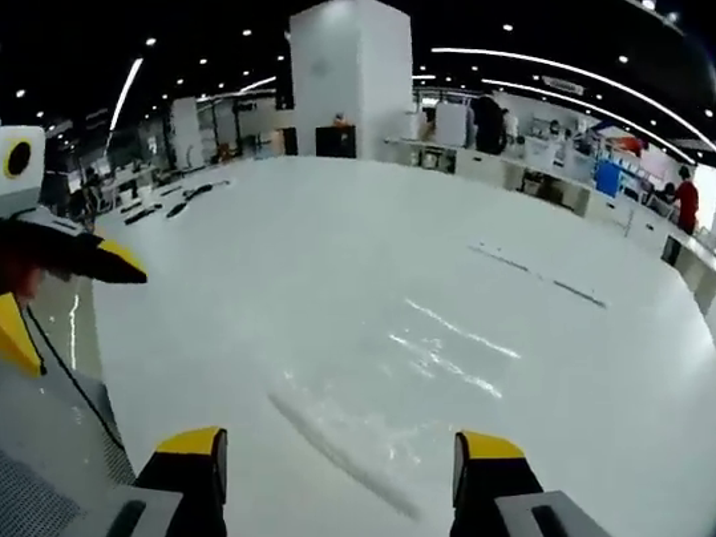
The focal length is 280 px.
How far does the camera sit from the point at <267, 84>? Use m. The distance between the lens and the point at <267, 84> is 4.93 metres.
How far back from the lens is the white table at <311, 263>? Use m. The distance between the lens and the white table at <311, 263> is 0.43 metres.
Distance of the point at <340, 152> from the lens? Use m. The z-distance from the camera to the point at <340, 152> is 2.52 metres.
What's the depth of the point at <415, 364> in this frame? Use m. From the lens, the point at <415, 364> is about 0.26 metres away.
Distance from camera: which is greater, the point at <173, 133> or the point at <255, 185>? Out of the point at <173, 133> and the point at <255, 185>, the one further from the camera is the point at <173, 133>.
Find the distance between the point at <209, 238> and the camera. Use m. The distance from the camera to the point at <209, 238> is 0.54 metres.
